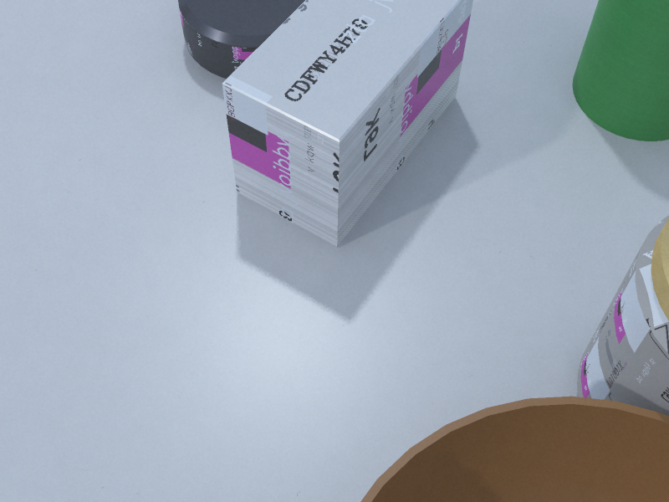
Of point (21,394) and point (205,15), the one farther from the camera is point (205,15).
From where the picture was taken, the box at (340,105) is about 378 millimeters away.
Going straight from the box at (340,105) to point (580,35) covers 213 millimeters.
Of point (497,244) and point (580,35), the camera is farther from point (580,35).
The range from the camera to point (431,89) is 445 millimeters.
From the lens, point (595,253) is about 433 millimeters away.
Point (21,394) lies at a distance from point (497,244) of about 236 millimeters.
